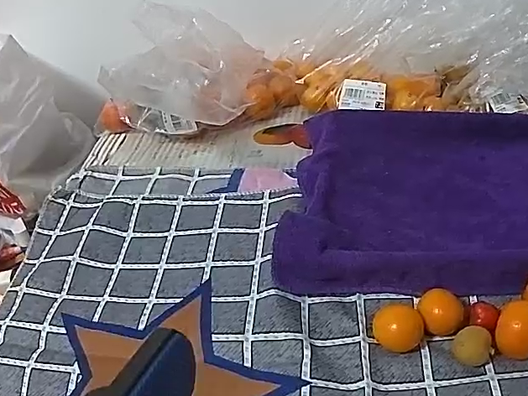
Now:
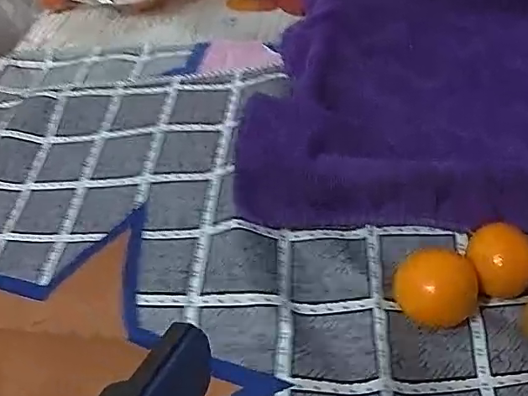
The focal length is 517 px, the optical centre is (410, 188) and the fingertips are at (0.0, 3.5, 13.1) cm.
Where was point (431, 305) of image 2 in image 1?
[394, 337]
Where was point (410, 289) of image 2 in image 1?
[381, 328]
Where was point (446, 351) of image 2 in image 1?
[405, 366]
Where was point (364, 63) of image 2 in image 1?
[354, 188]
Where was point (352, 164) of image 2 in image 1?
[347, 255]
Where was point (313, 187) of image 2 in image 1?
[322, 270]
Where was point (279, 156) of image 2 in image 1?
[300, 252]
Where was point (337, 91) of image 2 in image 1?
[336, 210]
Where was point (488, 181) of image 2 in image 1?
[436, 264]
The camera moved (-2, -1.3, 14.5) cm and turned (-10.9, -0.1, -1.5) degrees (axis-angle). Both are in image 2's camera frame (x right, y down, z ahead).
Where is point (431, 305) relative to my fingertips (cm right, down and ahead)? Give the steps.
Match in image 1: (394, 337)
Lens distortion: too large to triangulate
Depth by eye ≈ 20.3 cm
Right of the camera = (x − centre x) × depth / focal length = (431 − 410) × 20.3 / 517 = 0.8 cm
Down from the camera = (y − centre y) × depth / focal length = (305 − 188) × 20.3 / 517 = 4.6 cm
Offset = (right, down, depth) − fingertips = (0.8, 4.6, 20.3) − (0.0, 3.5, 13.1) = (0.8, 1.1, 7.2) cm
Would the fingertips close on that exact spot? no
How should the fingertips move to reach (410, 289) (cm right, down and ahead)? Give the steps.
Match in image 1: (381, 328)
Lens distortion: too large to triangulate
Depth by eye ≈ 20.6 cm
Right of the camera = (x − centre x) × depth / focal length = (410 − 410) × 20.6 / 517 = 0.0 cm
Down from the camera = (y − centre y) × depth / focal length = (289 − 188) × 20.6 / 517 = 4.0 cm
Offset = (right, down, depth) − fingertips = (0.0, 4.0, 20.6) − (0.0, 3.5, 13.1) = (0.0, 0.5, 7.5) cm
Would the fingertips close on that exact spot? no
